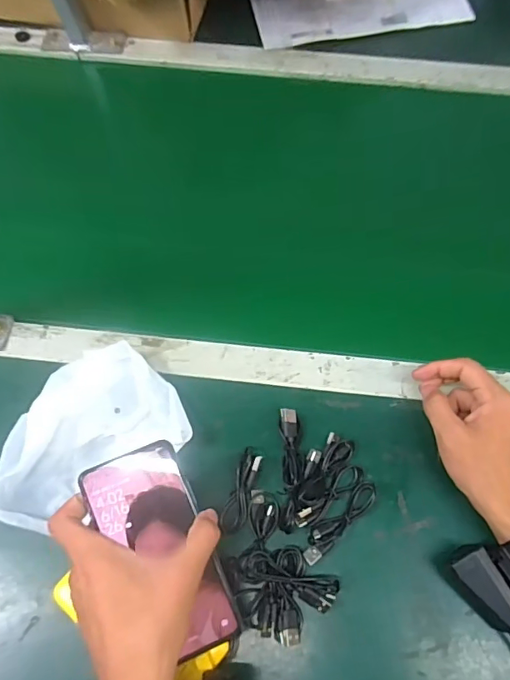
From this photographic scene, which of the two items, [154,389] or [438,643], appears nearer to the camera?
[438,643]

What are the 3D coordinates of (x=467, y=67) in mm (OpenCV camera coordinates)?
(281, -352, 667)

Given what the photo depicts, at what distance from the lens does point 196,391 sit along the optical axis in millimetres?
488

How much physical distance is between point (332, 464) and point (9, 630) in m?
0.293

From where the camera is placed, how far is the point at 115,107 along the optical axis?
2.555 feet

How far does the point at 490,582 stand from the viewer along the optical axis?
1.126 ft

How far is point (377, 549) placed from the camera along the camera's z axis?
1.307ft

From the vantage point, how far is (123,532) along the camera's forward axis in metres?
0.380

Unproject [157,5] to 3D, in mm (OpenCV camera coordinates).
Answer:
(-115, -412, 698)

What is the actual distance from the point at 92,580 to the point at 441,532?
27.5 cm

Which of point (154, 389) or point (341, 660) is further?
point (154, 389)

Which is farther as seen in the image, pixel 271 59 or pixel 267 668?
pixel 271 59

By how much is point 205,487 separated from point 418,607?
209 millimetres

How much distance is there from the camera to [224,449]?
0.462m

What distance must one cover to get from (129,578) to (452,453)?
0.255 metres

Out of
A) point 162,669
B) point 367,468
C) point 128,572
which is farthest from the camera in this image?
point 367,468

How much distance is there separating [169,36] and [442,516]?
679mm

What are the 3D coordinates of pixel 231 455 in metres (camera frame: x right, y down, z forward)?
(-0.021, 0.109, 0.459)

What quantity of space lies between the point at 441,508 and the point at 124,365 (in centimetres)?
31.6

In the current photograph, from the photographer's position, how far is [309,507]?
0.412m

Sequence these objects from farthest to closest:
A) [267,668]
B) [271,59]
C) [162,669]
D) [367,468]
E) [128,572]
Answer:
[271,59]
[367,468]
[267,668]
[128,572]
[162,669]

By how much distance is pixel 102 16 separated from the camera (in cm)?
72.0

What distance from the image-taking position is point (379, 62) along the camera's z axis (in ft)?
2.217
